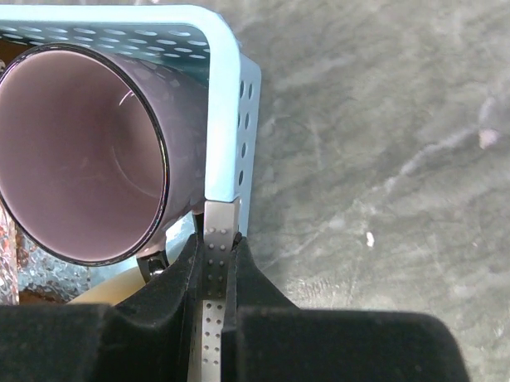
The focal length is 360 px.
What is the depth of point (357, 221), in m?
0.20
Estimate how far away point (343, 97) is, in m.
0.19
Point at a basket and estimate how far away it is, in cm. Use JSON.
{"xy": [179, 36], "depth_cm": 13.5}
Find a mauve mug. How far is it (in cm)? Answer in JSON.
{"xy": [96, 123], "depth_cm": 19.2}
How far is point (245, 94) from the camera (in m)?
0.13
